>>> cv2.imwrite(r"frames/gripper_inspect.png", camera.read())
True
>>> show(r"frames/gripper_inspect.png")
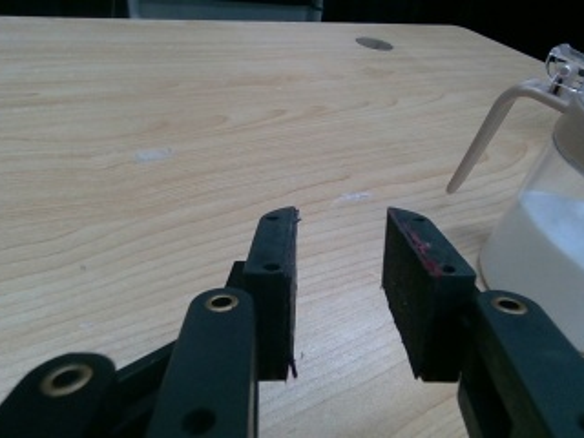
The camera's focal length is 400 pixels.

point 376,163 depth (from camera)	273 mm.
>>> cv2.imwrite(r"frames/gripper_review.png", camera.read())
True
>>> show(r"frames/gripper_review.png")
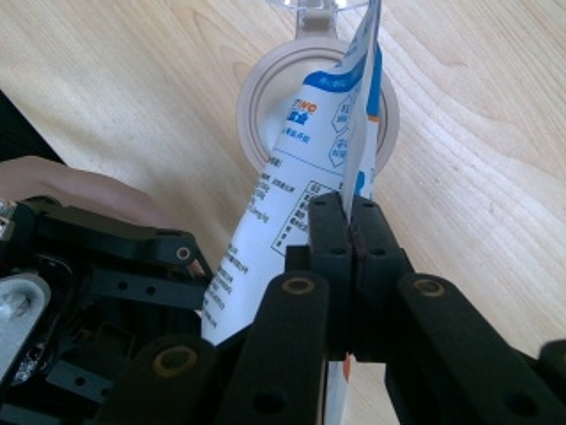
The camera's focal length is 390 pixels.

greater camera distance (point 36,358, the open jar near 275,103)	The open jar near 275,103.
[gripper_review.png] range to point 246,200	279 mm.
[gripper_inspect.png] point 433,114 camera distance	354 mm.
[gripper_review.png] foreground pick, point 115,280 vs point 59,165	Point 115,280.
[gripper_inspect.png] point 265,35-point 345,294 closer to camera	Point 345,294.
